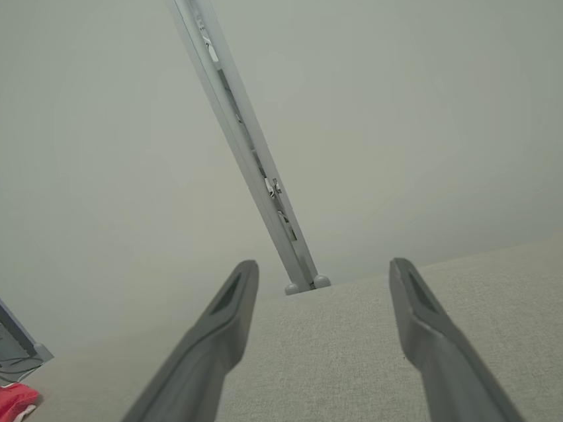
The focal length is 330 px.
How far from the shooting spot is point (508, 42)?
0.520 meters

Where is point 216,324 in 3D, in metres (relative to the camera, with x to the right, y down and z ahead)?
(-0.016, 0.028, 0.080)

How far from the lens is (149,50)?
2.298ft

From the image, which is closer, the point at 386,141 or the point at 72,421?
the point at 72,421

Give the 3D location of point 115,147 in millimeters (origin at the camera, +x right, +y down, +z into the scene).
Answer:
(-374, -142, 800)

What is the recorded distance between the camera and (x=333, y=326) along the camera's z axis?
0.373 meters

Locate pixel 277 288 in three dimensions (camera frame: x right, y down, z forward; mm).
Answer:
(-12, 197, 827)

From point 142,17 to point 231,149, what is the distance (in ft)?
0.945

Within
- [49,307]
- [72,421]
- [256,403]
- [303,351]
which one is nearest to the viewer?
[256,403]

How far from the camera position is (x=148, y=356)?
19.06 inches

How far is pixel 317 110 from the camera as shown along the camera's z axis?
0.657 meters

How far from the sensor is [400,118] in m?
0.614

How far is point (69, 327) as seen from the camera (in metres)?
1.089

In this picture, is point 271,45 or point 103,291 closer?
point 271,45

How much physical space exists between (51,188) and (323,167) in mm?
693

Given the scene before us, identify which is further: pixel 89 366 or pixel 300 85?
pixel 300 85

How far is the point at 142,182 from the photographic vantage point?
81.4 cm

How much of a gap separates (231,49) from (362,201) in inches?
15.31

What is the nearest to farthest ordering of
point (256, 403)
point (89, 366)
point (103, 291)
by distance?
point (256, 403) → point (89, 366) → point (103, 291)

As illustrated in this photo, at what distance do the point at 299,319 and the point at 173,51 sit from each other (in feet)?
1.878

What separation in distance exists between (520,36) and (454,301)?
0.472 meters

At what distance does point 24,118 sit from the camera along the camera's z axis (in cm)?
83.4

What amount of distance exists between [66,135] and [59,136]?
0.022 metres
